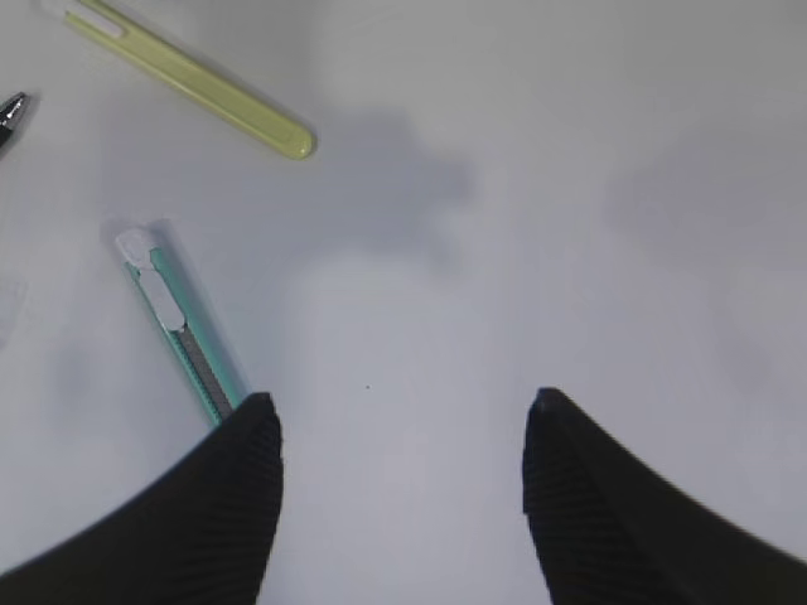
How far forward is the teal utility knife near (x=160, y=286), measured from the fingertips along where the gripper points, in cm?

about 14.7 centimeters

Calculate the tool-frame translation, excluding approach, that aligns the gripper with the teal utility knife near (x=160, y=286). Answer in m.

left 0.101 meters; down 0.042 meters

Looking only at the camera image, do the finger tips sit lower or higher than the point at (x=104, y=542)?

higher

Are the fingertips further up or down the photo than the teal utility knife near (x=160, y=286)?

down

